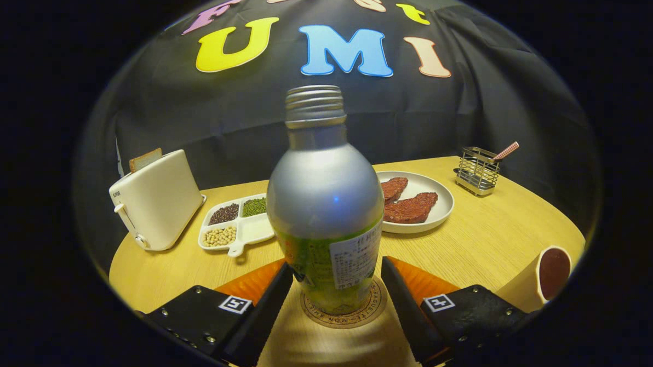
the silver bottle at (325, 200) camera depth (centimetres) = 7
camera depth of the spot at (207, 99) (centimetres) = 41
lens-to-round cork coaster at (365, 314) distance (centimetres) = 11
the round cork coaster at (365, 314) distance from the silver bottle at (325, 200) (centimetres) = 13
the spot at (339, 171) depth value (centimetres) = 7
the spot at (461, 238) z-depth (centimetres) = 19
